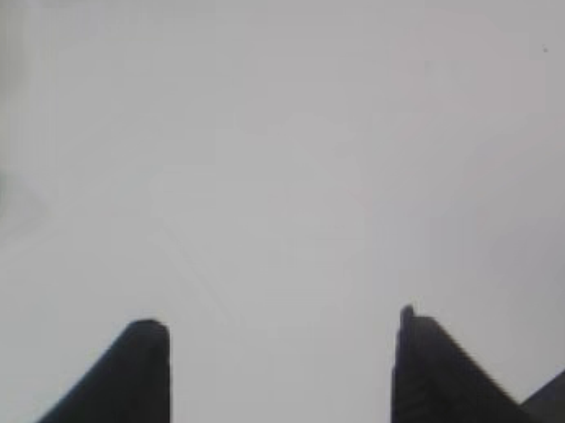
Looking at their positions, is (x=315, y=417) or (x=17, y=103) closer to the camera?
(x=315, y=417)

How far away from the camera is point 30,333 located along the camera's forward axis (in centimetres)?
49.1

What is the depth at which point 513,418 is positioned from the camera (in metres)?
0.091

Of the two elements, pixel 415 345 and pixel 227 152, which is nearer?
pixel 415 345

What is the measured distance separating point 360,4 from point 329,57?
0.060 m

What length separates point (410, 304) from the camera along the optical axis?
539mm

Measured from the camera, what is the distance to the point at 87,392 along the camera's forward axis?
0.095 meters

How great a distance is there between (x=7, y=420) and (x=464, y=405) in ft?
1.407

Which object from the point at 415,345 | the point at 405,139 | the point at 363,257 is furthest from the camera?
the point at 405,139

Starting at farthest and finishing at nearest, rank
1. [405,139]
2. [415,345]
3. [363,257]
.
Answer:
[405,139]
[363,257]
[415,345]

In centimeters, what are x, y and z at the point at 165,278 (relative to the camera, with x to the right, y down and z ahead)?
(-7.5, 4.3, 51.8)

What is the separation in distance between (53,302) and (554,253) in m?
0.341

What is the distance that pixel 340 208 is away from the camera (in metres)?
0.558

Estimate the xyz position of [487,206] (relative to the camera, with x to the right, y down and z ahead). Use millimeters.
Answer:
(146, -4, 578)

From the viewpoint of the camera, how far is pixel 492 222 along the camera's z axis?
57.4 cm

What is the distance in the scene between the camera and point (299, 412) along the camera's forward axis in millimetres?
500

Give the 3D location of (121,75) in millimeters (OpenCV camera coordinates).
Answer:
(-115, -97, 570)

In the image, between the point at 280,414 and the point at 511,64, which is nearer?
the point at 280,414

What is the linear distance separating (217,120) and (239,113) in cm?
1.6

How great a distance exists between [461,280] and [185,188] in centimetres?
19.7

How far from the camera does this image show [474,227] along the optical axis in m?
0.570

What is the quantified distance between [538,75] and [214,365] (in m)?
0.340

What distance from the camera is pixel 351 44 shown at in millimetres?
613
